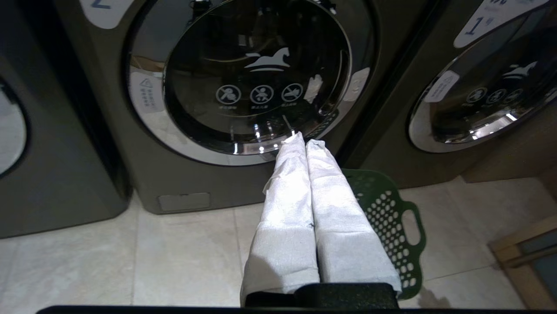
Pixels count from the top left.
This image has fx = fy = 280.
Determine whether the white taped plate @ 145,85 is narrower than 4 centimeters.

no

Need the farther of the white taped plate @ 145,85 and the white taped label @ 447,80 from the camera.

white taped label

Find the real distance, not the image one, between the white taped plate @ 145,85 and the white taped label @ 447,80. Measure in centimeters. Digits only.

70.0

